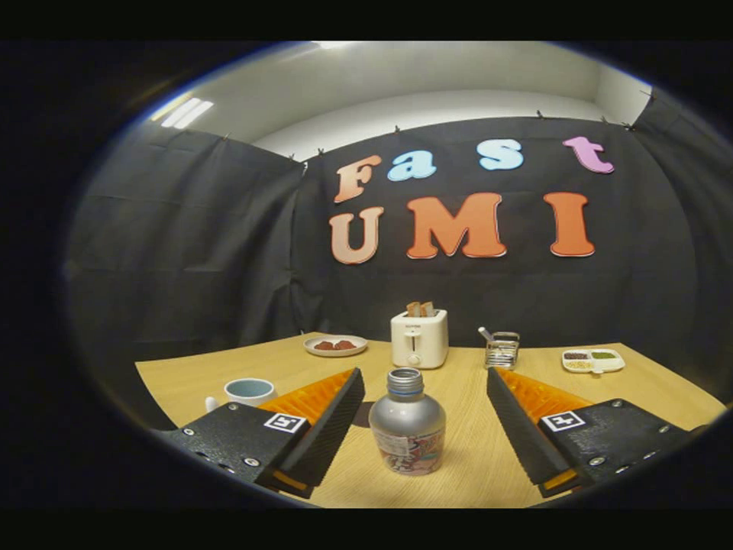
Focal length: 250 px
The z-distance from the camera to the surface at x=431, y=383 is forty-eight centimetres.
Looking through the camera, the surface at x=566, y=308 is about sixty-four centimetres away.
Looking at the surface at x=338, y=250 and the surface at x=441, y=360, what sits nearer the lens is the surface at x=441, y=360.
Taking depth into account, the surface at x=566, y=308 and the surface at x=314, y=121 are two hundred five centimetres apart.
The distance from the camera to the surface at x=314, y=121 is one hundred fifty-four centimetres.
